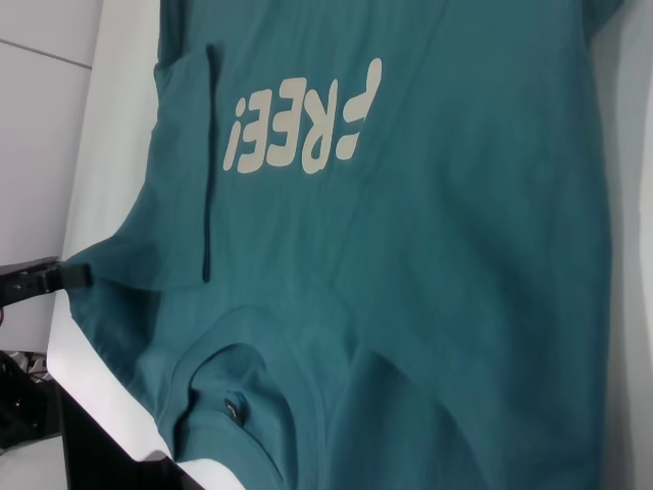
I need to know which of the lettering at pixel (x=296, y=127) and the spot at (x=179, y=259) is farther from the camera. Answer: the spot at (x=179, y=259)
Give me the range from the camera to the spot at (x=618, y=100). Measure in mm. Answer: about 205 mm
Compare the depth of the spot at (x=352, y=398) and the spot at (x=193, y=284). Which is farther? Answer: the spot at (x=193, y=284)
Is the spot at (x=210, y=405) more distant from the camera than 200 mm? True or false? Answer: true
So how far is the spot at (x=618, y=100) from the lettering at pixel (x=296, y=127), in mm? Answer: about 199 mm
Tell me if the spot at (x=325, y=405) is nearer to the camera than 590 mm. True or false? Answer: true
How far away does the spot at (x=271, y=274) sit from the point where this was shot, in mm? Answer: about 365 mm
